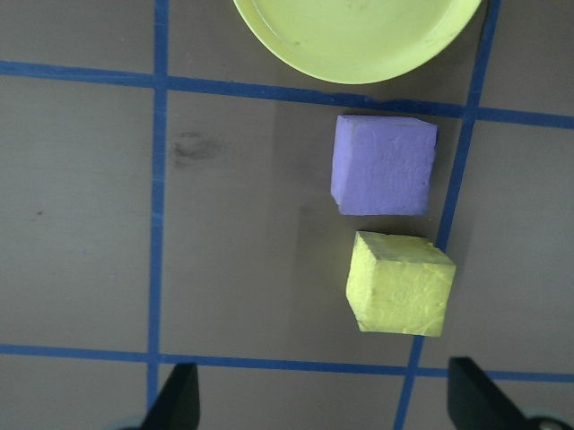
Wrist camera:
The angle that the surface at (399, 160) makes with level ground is 5 degrees.
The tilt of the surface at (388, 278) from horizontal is 1 degree.
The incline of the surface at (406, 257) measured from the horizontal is 88 degrees.
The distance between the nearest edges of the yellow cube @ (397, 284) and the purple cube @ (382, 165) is 1.2 in.
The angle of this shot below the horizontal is 73 degrees.
